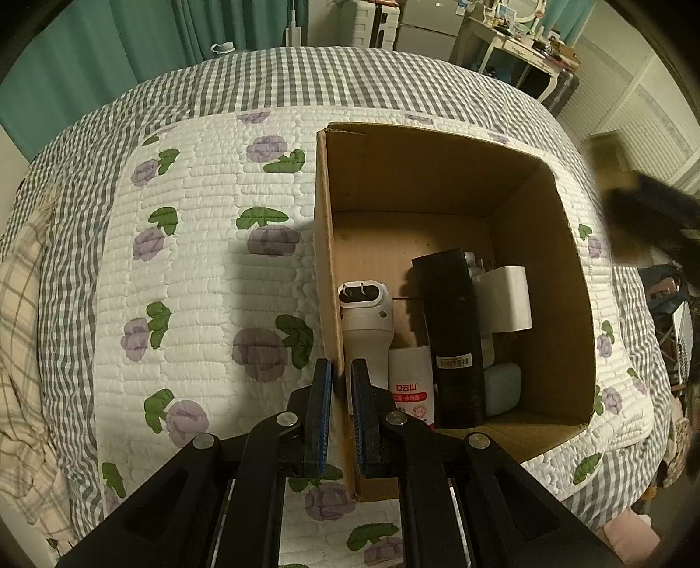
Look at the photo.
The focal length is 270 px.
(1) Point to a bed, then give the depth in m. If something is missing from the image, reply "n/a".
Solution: (197, 270), 0.22 meters
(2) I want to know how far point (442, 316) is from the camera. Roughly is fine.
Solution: 0.18 meters
